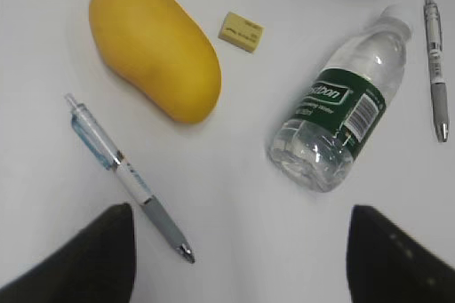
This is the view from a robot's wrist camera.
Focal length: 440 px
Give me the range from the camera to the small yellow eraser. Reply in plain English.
Approximately 35.2 cm.

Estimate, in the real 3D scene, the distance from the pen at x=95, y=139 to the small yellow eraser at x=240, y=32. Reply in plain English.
approx 14.0 cm

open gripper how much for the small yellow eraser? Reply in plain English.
3.2 cm or so.

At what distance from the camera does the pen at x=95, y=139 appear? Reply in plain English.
The camera is 30.2 cm from the pen at x=95, y=139.

